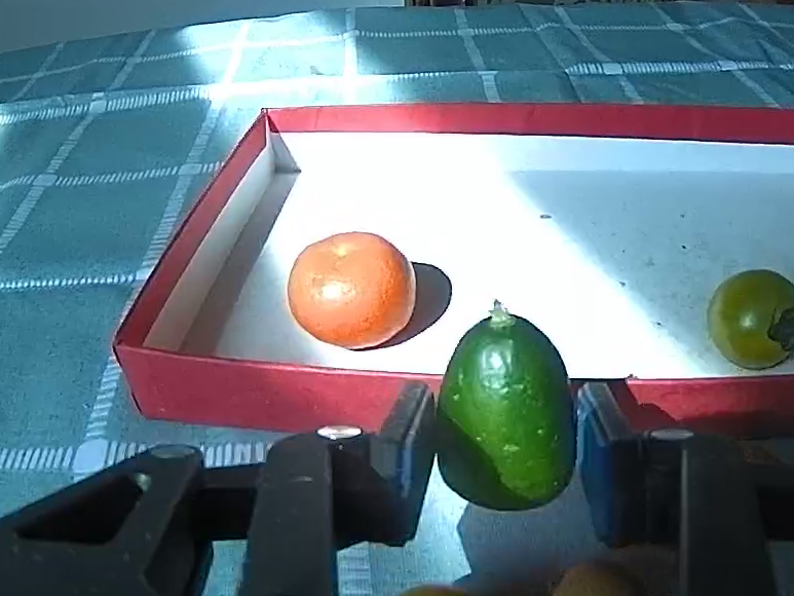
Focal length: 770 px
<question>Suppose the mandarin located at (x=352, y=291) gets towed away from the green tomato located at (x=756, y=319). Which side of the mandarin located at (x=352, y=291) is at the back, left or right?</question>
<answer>right</answer>
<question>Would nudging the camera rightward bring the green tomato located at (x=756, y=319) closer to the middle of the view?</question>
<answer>yes</answer>
